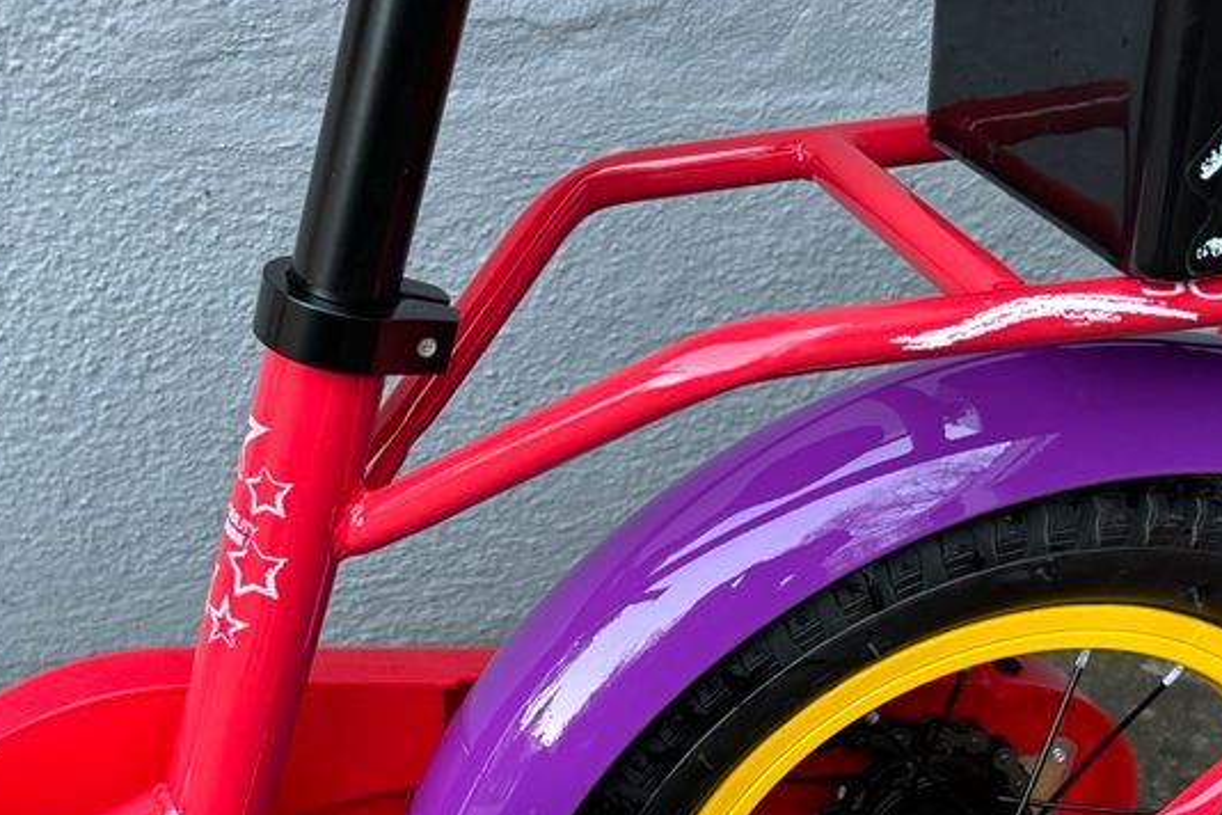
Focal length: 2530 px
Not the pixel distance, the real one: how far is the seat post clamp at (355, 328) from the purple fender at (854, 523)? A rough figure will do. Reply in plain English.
Close to 14 cm.
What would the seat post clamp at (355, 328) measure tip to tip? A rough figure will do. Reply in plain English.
Best guess, 5 cm.
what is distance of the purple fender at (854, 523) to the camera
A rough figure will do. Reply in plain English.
It's roughly 67 cm from the lens.
